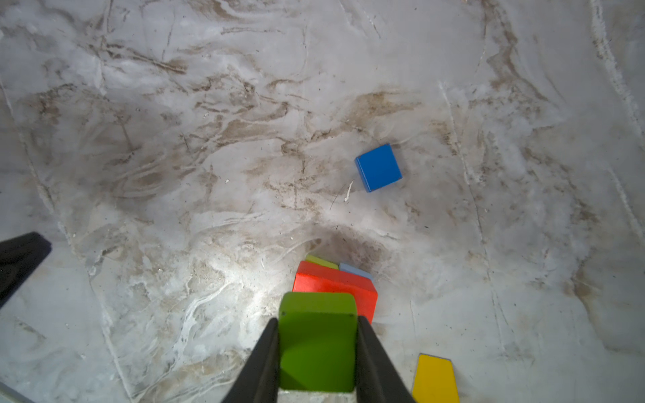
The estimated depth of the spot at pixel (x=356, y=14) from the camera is 20 cm.
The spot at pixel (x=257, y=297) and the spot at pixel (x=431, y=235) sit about 17 cm from each other.
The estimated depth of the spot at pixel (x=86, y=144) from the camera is 21 cm.
